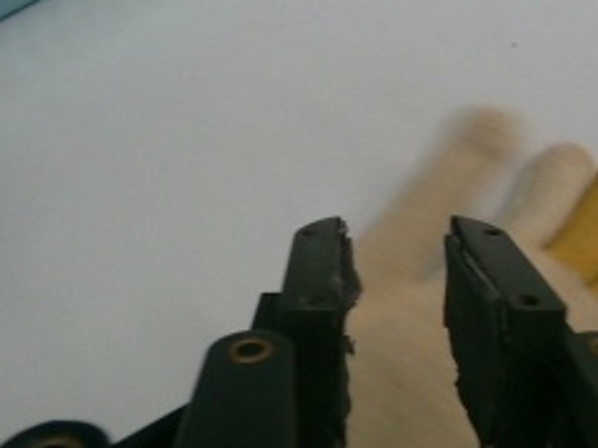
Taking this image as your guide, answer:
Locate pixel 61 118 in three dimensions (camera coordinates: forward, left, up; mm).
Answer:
(245, 101, 45)

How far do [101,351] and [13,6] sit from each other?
7.68 inches

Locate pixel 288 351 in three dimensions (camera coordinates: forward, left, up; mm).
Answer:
(72, 1, -17)

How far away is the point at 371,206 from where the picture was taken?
0.672ft

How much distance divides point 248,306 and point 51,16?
0.19 m

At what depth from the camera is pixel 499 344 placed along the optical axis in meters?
0.07

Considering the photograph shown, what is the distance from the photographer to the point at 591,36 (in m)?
0.24

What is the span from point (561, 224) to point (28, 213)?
20.0 centimetres

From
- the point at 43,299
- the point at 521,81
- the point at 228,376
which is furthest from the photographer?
the point at 521,81

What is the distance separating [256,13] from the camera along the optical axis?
27.0 cm

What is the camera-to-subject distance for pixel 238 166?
0.22 metres

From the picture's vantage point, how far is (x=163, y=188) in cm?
21.9

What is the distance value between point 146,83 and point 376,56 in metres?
0.10

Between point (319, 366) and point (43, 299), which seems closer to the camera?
point (319, 366)

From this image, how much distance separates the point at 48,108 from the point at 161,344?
12.7 cm

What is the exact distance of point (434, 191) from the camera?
20.5cm

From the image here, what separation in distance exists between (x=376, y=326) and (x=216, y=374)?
0.12 m

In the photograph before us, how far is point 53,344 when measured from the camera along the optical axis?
0.19 metres

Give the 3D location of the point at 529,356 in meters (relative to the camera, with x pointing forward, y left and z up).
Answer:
(0.073, -0.032, -0.019)

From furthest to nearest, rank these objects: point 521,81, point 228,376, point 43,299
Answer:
point 521,81, point 43,299, point 228,376

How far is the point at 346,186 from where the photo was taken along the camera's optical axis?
0.691 feet

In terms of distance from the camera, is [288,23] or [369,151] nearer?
[369,151]

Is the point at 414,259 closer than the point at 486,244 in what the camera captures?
No
